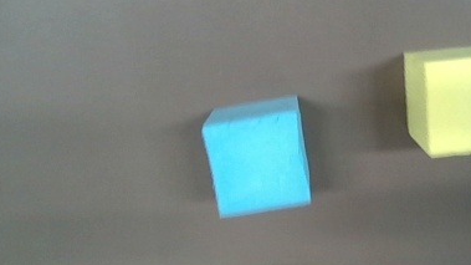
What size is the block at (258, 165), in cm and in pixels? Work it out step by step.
Actual size ~ 7.3 cm
Edge pixels: (248, 104), (266, 211)
Size in the image = sqrt((266 - 248)**2 + (211 - 104)**2) = 109 px
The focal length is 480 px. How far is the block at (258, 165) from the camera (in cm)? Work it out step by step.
Depth = focal length * actual size / size in the image = 480 * 7.3 / 109 = 32.1 cm
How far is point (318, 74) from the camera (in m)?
0.344
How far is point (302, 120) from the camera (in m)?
0.353
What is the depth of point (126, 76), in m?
0.345
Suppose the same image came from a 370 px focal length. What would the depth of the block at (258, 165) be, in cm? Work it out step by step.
Depth = focal length * actual size / size in the image = 370 * 7.3 / 109 = 24.8 cm
